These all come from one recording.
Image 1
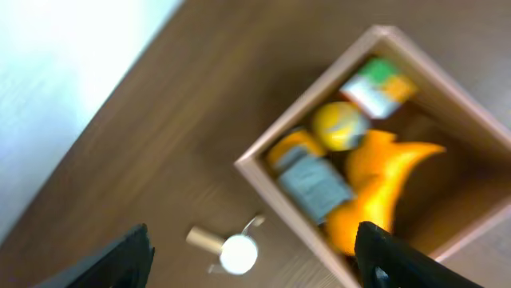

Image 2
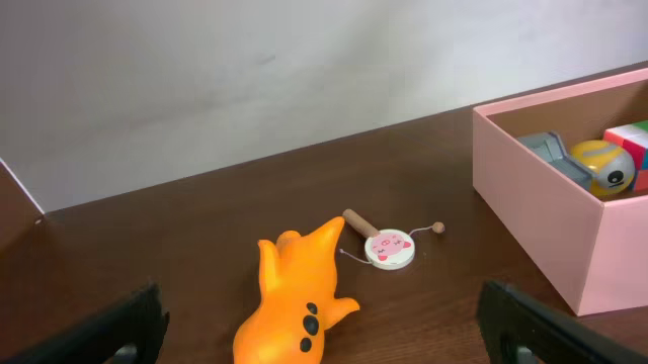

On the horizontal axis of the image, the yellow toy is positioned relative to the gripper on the right.
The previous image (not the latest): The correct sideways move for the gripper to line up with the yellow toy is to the right.
